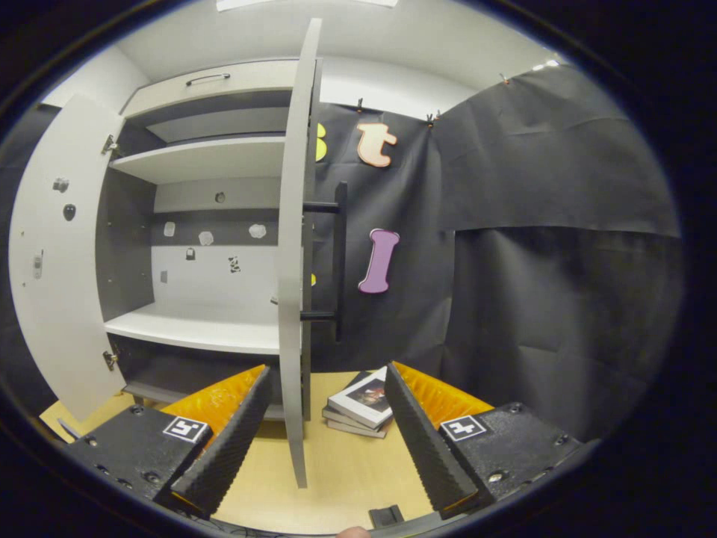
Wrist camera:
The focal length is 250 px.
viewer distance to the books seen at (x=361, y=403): 58.5 centimetres
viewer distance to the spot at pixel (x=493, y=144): 66.5 centimetres
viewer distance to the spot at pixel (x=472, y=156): 78.8 centimetres
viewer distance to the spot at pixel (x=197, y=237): 59.7 centimetres
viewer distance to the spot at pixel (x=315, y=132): 37.7 centimetres
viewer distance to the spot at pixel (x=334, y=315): 19.6 centimetres
